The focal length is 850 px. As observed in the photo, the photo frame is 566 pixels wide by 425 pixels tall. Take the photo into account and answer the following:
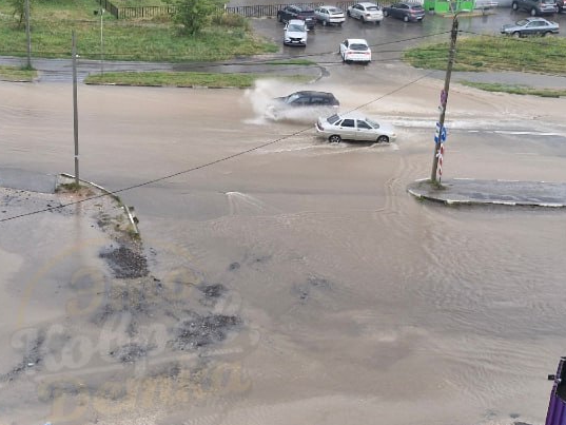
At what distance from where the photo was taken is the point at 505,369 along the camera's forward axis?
20034 mm

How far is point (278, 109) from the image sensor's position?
36915 mm

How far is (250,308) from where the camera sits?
2133 cm

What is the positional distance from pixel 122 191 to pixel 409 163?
1080cm

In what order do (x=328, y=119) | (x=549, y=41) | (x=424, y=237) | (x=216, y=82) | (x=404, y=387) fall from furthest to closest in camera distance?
(x=549, y=41) → (x=216, y=82) → (x=328, y=119) → (x=424, y=237) → (x=404, y=387)

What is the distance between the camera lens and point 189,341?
19.7 m

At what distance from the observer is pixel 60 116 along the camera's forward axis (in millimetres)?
34048

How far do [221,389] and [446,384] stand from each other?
15.9 feet

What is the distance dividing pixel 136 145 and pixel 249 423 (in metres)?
16.7

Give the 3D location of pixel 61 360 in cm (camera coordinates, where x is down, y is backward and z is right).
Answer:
(328, -1841, -488)

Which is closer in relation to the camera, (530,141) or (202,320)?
(202,320)

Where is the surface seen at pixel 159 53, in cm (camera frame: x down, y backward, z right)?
(-849, -4502, -657)

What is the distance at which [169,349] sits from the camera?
63.1ft

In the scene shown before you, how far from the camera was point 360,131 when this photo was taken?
33.5 metres

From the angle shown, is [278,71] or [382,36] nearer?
[278,71]

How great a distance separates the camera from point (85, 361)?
728 inches

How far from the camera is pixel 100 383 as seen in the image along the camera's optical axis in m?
17.8

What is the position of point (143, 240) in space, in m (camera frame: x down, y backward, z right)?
(0.82, -24.29, -4.00)

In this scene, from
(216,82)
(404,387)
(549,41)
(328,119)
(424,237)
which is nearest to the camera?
(404,387)

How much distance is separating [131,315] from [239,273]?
3691 mm

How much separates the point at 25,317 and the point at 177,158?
11.9 m

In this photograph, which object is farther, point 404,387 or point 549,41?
point 549,41

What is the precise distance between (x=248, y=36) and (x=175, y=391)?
1364 inches
